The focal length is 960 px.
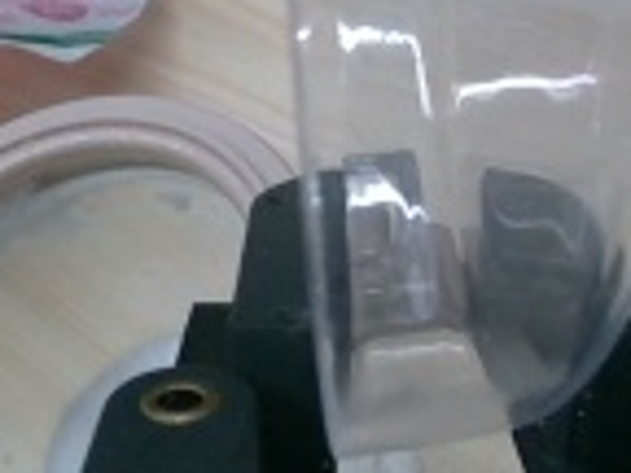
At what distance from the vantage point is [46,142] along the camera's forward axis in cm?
16.5

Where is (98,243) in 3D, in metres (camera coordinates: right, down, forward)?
(-0.057, 0.002, 0.255)

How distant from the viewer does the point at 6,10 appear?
0.244 m

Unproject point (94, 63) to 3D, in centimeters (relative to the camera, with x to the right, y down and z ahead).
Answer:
(-6.9, -5.4, 29.5)

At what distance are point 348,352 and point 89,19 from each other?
0.682ft

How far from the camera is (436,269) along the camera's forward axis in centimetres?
8.0

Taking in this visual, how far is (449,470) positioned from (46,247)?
0.125 metres

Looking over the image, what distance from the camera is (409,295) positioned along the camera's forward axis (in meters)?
0.080

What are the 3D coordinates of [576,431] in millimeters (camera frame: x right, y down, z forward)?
(22, 16, 80)

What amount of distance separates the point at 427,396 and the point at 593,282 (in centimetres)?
1.6

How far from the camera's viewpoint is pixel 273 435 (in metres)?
0.078

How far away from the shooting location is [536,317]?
0.078m

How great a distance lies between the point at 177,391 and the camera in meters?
0.073

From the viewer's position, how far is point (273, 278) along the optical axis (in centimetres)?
8.6

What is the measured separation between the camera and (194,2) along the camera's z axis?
29.9cm
